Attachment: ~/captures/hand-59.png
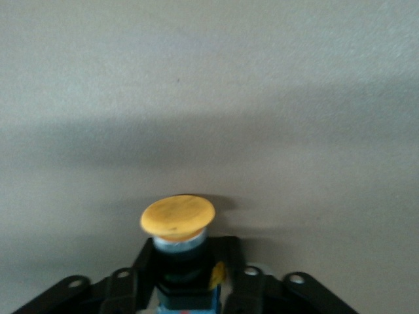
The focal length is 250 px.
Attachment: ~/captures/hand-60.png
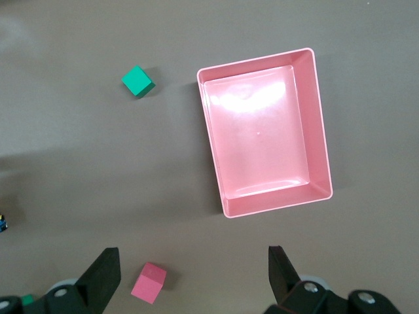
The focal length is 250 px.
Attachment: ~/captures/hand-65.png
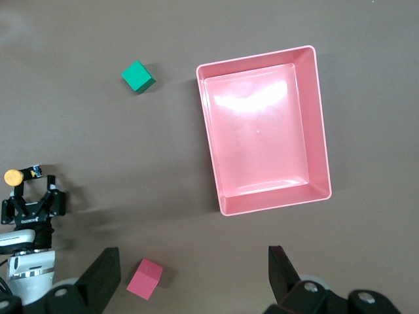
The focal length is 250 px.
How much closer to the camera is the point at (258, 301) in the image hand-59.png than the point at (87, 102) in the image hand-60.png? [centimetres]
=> 52.5 centimetres
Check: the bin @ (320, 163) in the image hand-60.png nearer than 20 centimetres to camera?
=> No
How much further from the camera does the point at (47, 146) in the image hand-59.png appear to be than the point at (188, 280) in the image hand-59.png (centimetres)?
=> Roughly 2.3 centimetres
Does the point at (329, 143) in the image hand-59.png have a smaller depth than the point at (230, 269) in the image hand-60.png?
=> Yes
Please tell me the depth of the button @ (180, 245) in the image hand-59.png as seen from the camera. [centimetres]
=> Roughly 12.5 centimetres
